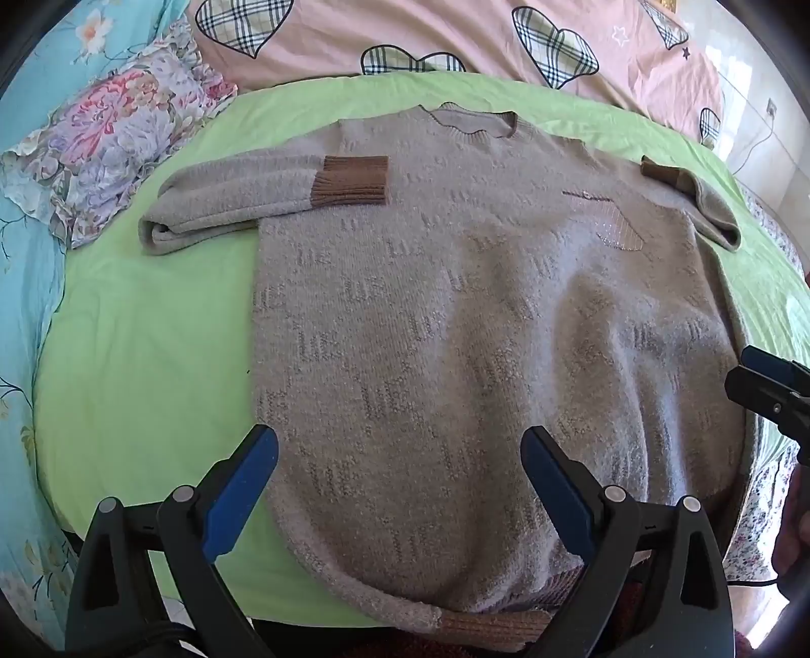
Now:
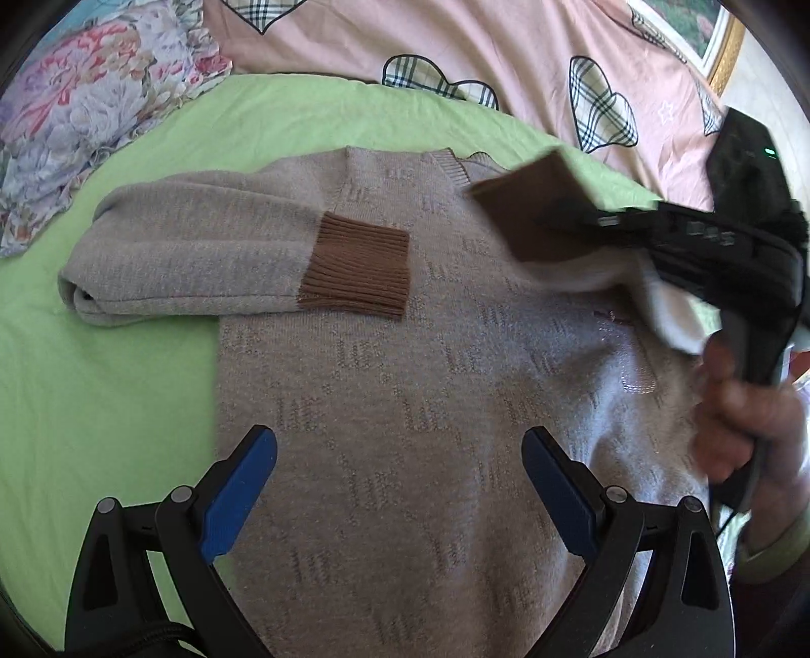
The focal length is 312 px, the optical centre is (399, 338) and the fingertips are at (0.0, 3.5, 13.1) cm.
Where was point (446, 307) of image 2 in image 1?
[421, 194]
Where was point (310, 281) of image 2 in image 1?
[317, 188]
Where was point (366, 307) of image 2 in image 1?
[358, 197]
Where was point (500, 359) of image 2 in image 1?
[467, 217]
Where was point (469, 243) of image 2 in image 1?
[440, 159]
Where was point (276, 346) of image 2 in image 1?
[298, 227]
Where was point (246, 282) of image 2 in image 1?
[275, 194]
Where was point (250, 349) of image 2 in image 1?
[281, 231]
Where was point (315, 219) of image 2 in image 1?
[320, 161]
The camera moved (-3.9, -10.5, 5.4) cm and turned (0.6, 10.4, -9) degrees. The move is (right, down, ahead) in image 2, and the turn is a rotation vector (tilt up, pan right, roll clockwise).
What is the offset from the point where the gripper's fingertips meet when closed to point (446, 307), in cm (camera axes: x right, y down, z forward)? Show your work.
Same point in image 1: (421, 194)
Lens distortion: too large to triangulate
Depth by eye ≈ 20.6 cm
Right of the camera = (x - centre x) × depth / focal length = (446 - 399) × 20.6 / 312 = 3.1 cm
Down from the camera = (y - centre y) × depth / focal length = (307 - 338) × 20.6 / 312 = -2.0 cm
Offset = (right, down, depth) - fingertips = (3.1, -2.0, 20.6) - (0.0, 3.5, 13.1) = (3.1, -5.5, 7.5) cm
Between the fingers? no
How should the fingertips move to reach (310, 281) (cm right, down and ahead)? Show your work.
Same point in image 1: (317, 188)
Lens distortion: too large to triangulate
Depth by eye ≈ 16.8 cm
Right of the camera ≈ -5.0 cm
Down from the camera ≈ -3.2 cm
Offset = (right, down, depth) - fingertips = (-5.0, -3.2, 16.8) - (0.0, 3.5, 13.1) = (-5.0, -6.7, 3.7) cm
Between the fingers? no
